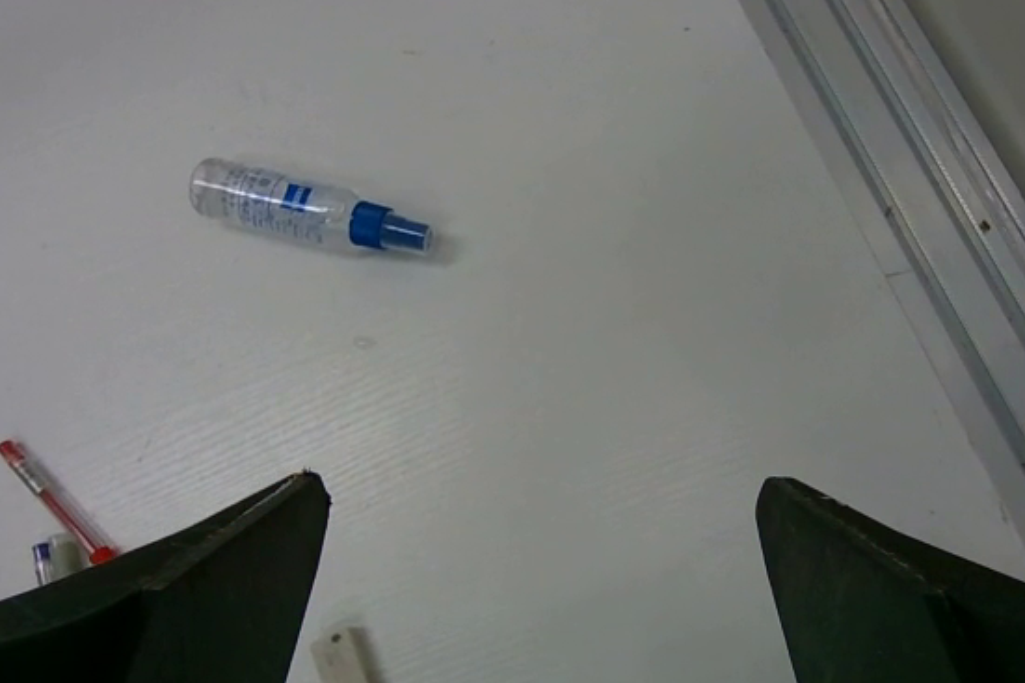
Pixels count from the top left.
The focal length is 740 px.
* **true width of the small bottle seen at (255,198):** 3.1 centimeters.
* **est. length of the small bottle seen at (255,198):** 13.1 centimeters.
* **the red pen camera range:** 37.7 centimeters.
